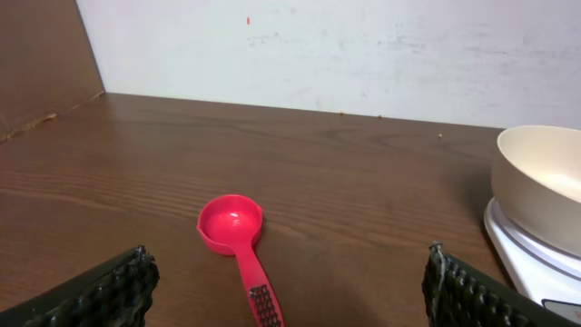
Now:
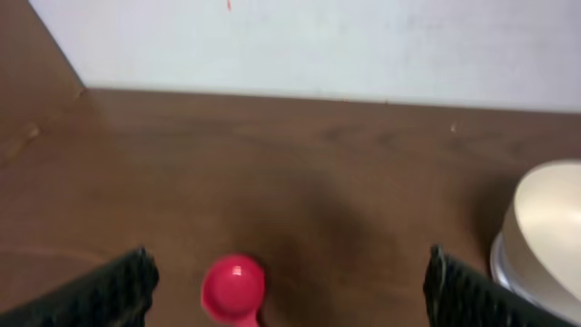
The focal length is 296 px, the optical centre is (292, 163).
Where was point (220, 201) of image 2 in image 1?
[222, 170]
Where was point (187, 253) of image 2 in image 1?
[185, 204]
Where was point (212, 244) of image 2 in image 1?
[211, 199]
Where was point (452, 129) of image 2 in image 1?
[440, 135]
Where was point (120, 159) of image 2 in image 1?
[129, 138]
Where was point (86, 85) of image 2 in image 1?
[106, 90]
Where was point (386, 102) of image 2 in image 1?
[378, 117]
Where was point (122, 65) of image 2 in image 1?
[144, 72]
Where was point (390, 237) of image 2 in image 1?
[385, 203]
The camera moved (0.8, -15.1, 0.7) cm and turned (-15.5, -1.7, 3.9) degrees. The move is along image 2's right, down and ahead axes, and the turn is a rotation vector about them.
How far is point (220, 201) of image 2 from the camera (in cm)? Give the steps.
Same point in image 1: (222, 170)
Lens distortion: small
With the camera's turn undone = (222, 170) rotated by (15.5, 1.7, -3.9) degrees = (227, 93)
Disparity in y = 93 - 201 = -108 px
Pixels from centre = 93 - 163 = -70 px
Depth = (focal length × move down - pixels from centre × move ahead) / disparity = (296 × (-15.1) - (-70) × 0.7) / (-108) = (-4469.6 - (-49)) / (-108) = -4420.6 / (-108) = 40.9 cm
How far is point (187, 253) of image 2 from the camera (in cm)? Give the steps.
Same point in image 1: (185, 204)
Lens distortion: small
With the camera's turn undone = (185, 204) rotated by (15.5, 1.7, -3.9) degrees = (196, 130)
Disparity in y = 130 - 253 = -123 px
Pixels from centre = 130 - 163 = -33 px
Depth = (focal length × move down - pixels from centre × move ahead) / disparity = (296 × (-15.1) - (-33) × 0.7) / (-123) = (-4469.6 - (-23.1)) / (-123) = -4446.5 / (-123) = 36.2 cm
